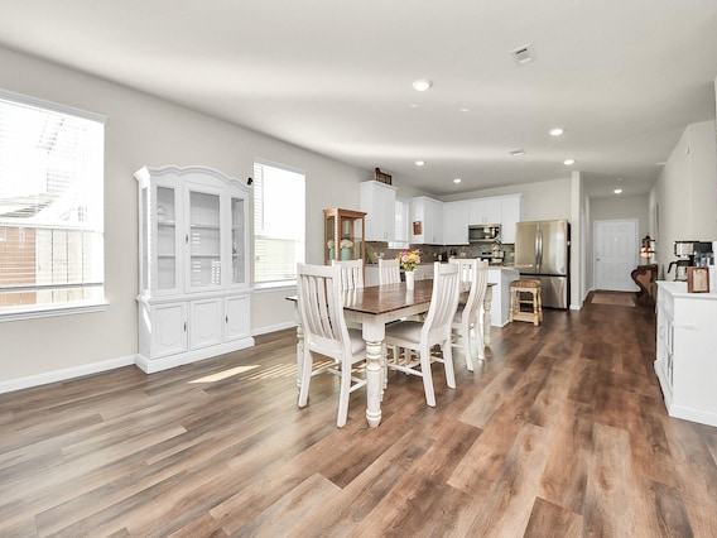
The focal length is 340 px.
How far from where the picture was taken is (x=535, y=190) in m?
7.21

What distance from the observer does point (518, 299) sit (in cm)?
540

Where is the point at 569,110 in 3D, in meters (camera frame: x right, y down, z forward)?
(2.31, -1.73, 3.66)

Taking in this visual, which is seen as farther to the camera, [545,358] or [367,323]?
[545,358]

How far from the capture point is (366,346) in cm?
221

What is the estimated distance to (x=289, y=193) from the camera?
4.99 m

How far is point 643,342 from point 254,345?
4661 mm

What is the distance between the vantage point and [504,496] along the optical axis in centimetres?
153

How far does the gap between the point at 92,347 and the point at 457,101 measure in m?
4.24

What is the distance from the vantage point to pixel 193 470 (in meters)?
1.74

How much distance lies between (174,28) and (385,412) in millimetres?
3058

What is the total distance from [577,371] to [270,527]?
2.93 m

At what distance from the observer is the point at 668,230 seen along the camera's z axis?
17.9ft

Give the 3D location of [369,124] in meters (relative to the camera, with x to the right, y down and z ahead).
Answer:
(0.13, -1.74, 4.07)

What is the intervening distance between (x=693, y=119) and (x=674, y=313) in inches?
123

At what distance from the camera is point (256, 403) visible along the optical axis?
8.23ft

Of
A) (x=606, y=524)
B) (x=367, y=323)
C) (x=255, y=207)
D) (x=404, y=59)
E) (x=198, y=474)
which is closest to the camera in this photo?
(x=606, y=524)

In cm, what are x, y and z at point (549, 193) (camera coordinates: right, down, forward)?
(400, -157, 702)

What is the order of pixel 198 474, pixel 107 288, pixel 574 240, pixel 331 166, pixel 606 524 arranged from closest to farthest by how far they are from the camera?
pixel 606 524
pixel 198 474
pixel 107 288
pixel 331 166
pixel 574 240

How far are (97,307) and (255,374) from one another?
1592 mm

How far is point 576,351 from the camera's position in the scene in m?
3.71

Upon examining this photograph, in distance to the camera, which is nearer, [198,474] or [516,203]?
[198,474]

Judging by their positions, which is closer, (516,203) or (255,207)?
(255,207)
